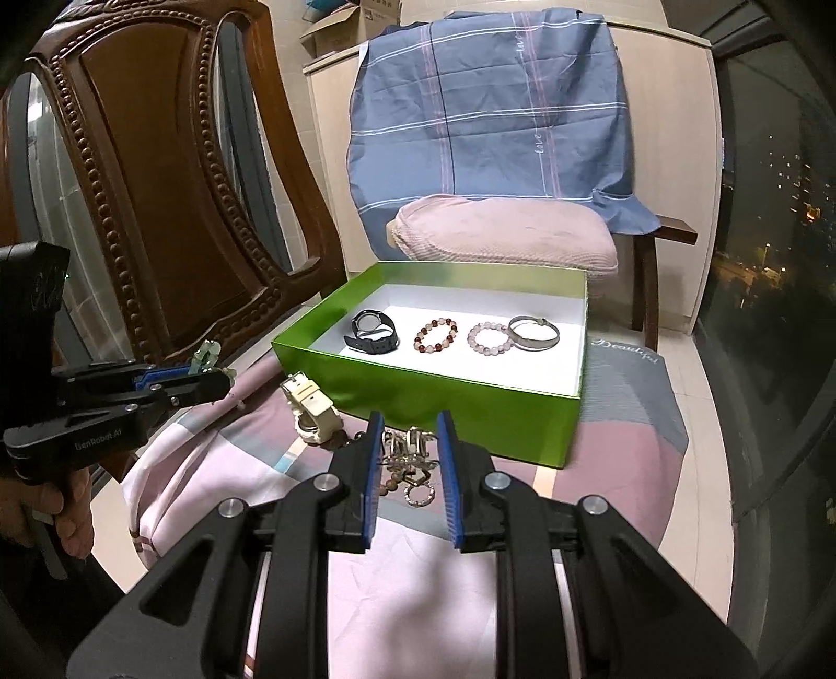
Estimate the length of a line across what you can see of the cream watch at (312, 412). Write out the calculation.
Real span: about 6.5 cm
Edges: (292, 374), (328, 441)
Span in the image = sqrt((328 - 292)^2 + (441 - 374)^2) = 76 px
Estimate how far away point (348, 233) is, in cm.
146.3
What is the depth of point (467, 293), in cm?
40.1
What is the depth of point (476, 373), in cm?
32.2
